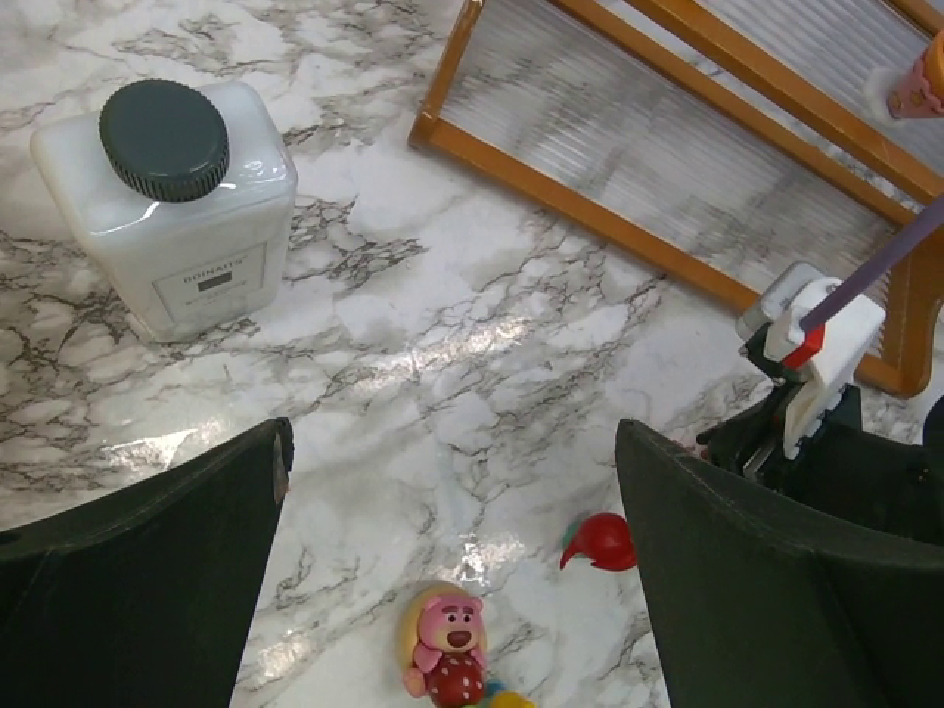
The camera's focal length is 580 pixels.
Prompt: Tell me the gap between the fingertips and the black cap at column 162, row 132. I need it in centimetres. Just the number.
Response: 12.9

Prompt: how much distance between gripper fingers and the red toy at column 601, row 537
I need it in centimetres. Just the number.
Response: 24.4

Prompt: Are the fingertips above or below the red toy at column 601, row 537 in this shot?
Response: above

